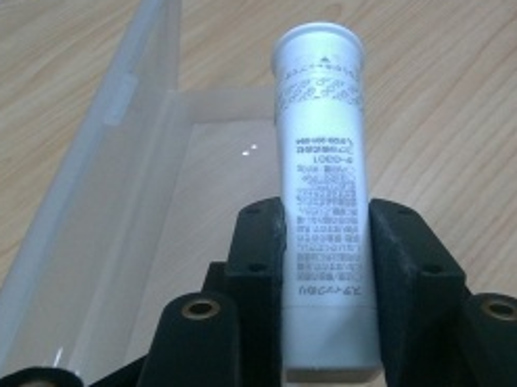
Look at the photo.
Measure the width of the white tube from the image. In centimeters, please.
2.0
Give the depth of the white tube relative to the camera. In centimeters, please.
10.6
